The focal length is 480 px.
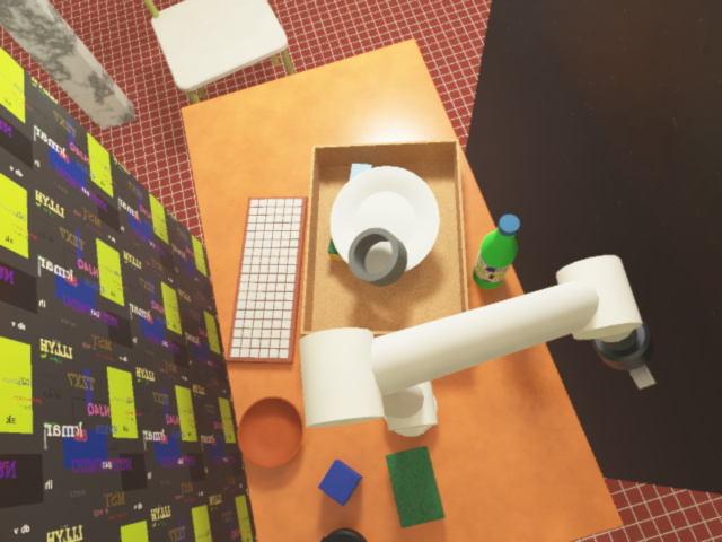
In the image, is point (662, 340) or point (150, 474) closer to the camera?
point (662, 340)

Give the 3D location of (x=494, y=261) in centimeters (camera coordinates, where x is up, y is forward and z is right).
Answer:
(1.6, 81.4, 22.4)

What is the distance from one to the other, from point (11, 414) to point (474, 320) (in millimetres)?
663

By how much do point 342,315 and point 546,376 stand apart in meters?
0.393

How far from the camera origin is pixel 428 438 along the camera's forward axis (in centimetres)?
86.0

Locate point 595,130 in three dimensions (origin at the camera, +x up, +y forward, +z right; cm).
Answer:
(25.7, 88.6, 42.8)

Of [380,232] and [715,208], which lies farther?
[380,232]

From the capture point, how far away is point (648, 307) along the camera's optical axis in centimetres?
88.7

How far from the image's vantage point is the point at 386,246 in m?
0.940

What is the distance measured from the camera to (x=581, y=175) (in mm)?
981

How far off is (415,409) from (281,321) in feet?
1.248

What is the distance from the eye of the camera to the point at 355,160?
105.3 cm

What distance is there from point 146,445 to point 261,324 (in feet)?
1.220

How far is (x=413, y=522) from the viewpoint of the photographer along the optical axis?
0.787 metres

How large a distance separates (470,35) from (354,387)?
2282mm

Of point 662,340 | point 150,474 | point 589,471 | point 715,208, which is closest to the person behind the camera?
point 715,208

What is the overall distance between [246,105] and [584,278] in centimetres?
90.3

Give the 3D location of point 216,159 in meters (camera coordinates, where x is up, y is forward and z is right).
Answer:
(0.255, 1.115, -0.333)

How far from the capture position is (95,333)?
3.135 ft

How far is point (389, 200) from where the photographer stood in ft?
3.100

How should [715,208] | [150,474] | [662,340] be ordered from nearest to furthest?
1. [715,208]
2. [662,340]
3. [150,474]

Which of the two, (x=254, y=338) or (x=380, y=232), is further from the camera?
(x=254, y=338)

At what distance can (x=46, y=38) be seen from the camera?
183.3cm
